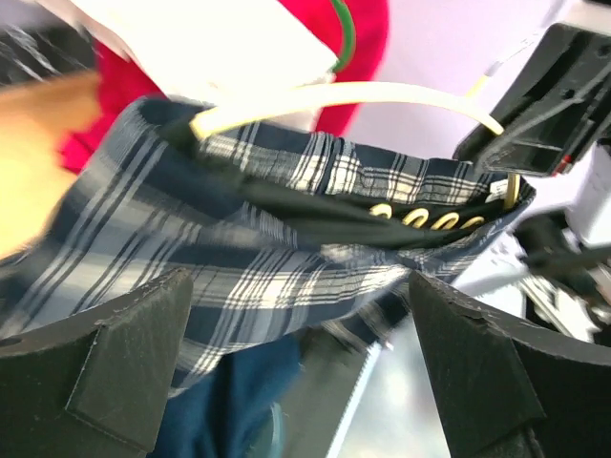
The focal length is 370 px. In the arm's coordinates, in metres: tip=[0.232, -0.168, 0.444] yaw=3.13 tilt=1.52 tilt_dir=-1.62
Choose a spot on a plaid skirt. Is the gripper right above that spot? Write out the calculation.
Plaid skirt: at (151, 209)
Where the gripper would land: (100, 428)
Gap right in the image: about -0.056 m, ignoring height (the point only appears right of the landing spot because of the viewpoint)
Gap up in the image: about 0.060 m
Image right, in the arm's axes = (cos(yaw), sin(yaw)) = (cos(3.13), sin(3.13)) = (-1.000, 0.012)
Image up, in the arm's axes = (-sin(yaw), cos(yaw)) = (-0.012, -1.000)
Move = gap right * image right + gap up * image up = -0.056 * (-1.000, 0.012) + 0.060 * (-0.012, -1.000) = (0.055, -0.061) m
New position = tip + move = (0.232, -0.168) + (0.055, -0.061) = (0.287, -0.229) m
Length of the move = sqrt(0.055^2 + (-0.061)^2) = 0.082 m
Lined up (within 0.02 m)? 0.082 >= 0.02, so no
